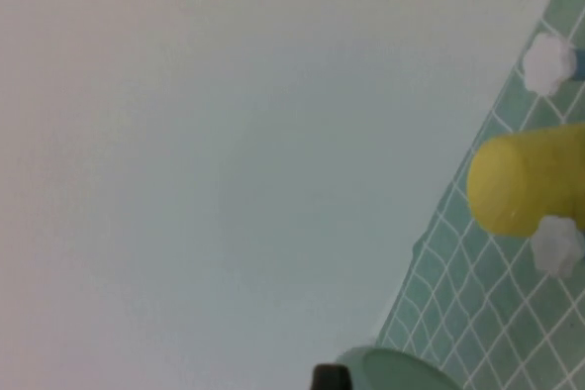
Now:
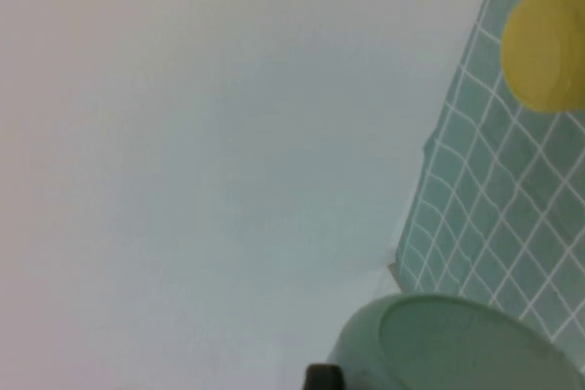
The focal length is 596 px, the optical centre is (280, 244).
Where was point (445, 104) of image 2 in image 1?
[436, 212]
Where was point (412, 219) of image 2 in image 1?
[394, 312]
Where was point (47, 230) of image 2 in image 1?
[55, 256]
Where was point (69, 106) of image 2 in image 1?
[101, 154]
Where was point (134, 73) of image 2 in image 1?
[163, 137]
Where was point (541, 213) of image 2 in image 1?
[503, 326]
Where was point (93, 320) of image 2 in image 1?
[77, 349]
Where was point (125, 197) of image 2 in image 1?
[132, 240]
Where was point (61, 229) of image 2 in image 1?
[69, 258]
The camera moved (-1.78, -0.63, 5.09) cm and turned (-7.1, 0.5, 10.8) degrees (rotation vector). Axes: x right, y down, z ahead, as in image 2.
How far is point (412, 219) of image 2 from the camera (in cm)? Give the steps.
In image 1: (394, 312)
Lens distortion: small
Without the rotation = (394, 312) rotated by (7.1, -0.5, -10.8) degrees = (392, 216)
Disparity in x = 392 - 412 = -20 px
Pixels from centre = 392 - 280 = 112 px
Depth = (focal length * move right - pixels from centre * move ahead) / disparity = (596 * (-1.78) - 112 * 5.09) / (-20) = (-1060.88 - 570.08) / (-20) = -1630.96 / (-20) = 81.5 cm
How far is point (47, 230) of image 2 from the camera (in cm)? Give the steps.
In image 1: (55, 256)
Lens distortion: small
Without the rotation = (55, 256) rotated by (7.1, -0.5, -10.8) degrees = (48, 225)
Disparity in y = 225 - 230 = -5 px, too small to triangulate
Depth ~ 55.8 cm
